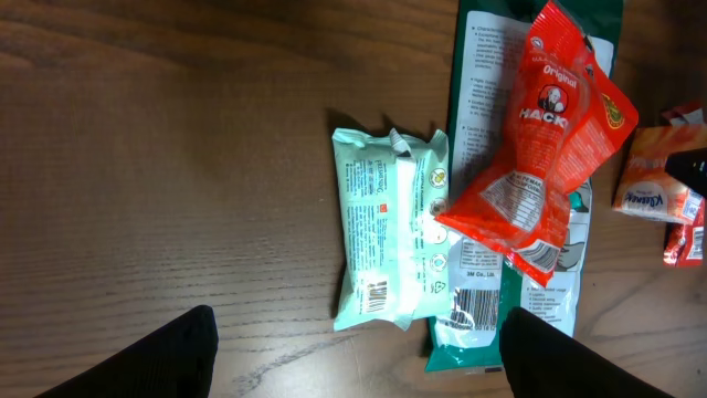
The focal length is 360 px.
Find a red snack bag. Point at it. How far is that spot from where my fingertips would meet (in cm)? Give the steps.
Where the fingertips would meet: at (352, 326), depth ≈ 9.5 cm
Red snack bag: at (570, 121), depth ≈ 21.3 cm
Ahead = object depth - fingertip depth = 21.3 - 9.5 = 11.8 cm
Right of the fingertips ≈ 12.9 cm
Down from the fingertips ≈ -8.1 cm
Straight-line distance = √(ahead² + right² + down²) = √(11.8² + 12.9² + (-8.1)²) = 19.3 cm
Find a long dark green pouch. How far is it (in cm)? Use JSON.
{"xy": [489, 286], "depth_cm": 26.4}
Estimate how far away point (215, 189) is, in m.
0.219
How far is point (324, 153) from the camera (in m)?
0.235
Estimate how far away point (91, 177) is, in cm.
19.9
